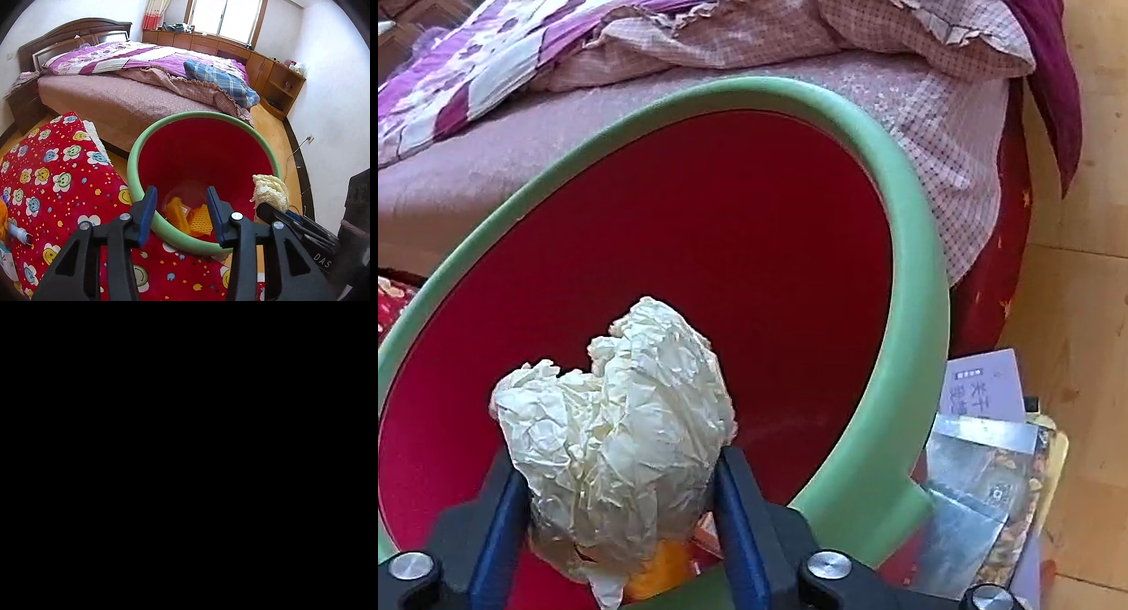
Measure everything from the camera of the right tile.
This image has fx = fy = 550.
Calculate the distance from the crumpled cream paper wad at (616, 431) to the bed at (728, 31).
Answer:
The distance is about 53.1 centimetres.
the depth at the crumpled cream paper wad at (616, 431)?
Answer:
It's roughly 9.8 centimetres from the lens.
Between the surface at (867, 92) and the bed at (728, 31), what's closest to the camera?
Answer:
It's the surface at (867, 92).
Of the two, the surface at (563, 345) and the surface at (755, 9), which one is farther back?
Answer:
The surface at (755, 9), it's more distant.
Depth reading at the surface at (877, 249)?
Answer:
It's about 20.2 centimetres away.
